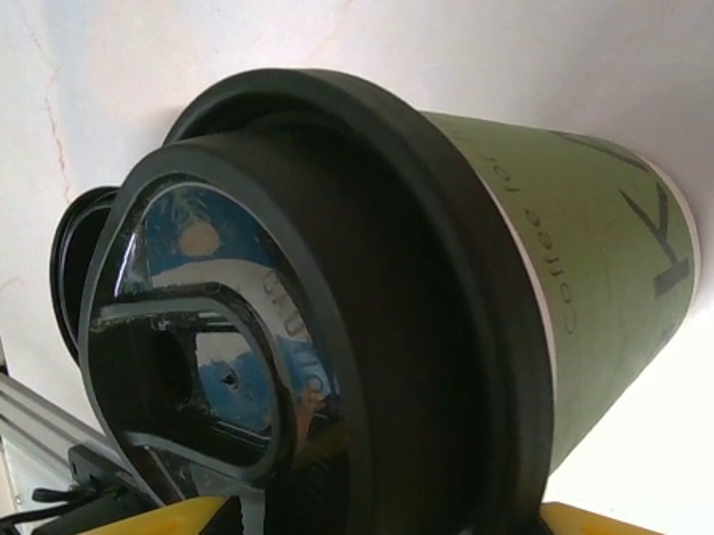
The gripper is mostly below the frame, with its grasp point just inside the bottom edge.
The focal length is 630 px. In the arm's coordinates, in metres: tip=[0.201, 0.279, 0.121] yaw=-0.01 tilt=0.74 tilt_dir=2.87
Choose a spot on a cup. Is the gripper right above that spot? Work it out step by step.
Cup: at (567, 289)
Going straight down, the gripper lands at: (381, 529)
Offset right in the picture ~ 0.015 m
Offset up in the picture ~ 0.035 m
Picture right, in the arm's axes = (cos(yaw), sin(yaw)) = (cos(-0.01), sin(-0.01)) = (1.000, -0.010)
Picture up, in the arm's axes = (-sin(yaw), cos(yaw)) = (0.010, 1.000)
Move = offset right * picture right + offset up * picture up = 0.015 * (1.000, -0.010) + 0.035 * (0.010, 1.000) = (0.015, 0.035) m
Target = tip + move = (0.201, 0.279) + (0.015, 0.035) = (0.216, 0.314) m
Distance to move = sqrt(0.015**2 + 0.035**2) = 0.038 m
Lined up (within 0.02 m)? 0.038 >= 0.02, so no
